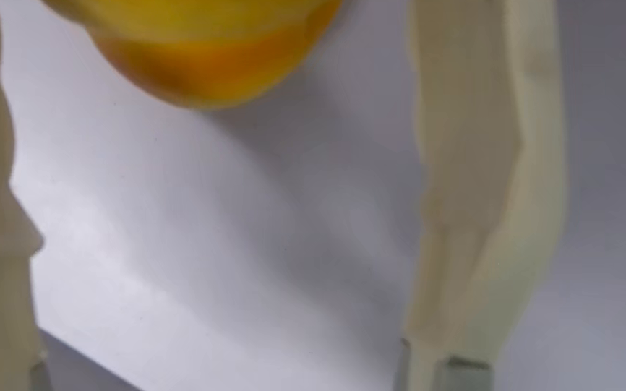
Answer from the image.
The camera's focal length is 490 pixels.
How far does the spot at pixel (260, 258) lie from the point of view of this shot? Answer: 0.120m
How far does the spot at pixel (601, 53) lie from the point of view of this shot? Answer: 0.116m
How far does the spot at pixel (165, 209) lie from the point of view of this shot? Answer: 0.111m
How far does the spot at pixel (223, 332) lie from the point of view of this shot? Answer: 0.127m
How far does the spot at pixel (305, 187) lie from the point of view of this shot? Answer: 0.115m
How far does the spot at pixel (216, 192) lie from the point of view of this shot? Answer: 0.112m
